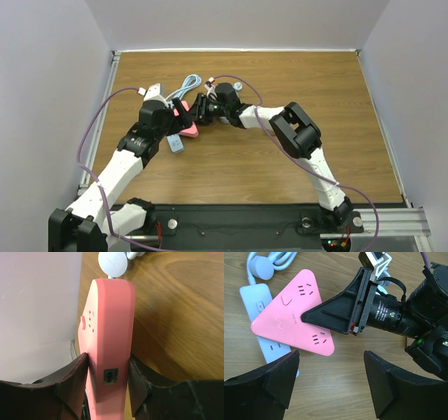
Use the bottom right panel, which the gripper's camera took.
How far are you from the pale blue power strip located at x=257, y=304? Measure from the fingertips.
0.154 m
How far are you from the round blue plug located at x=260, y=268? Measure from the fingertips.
0.195 m
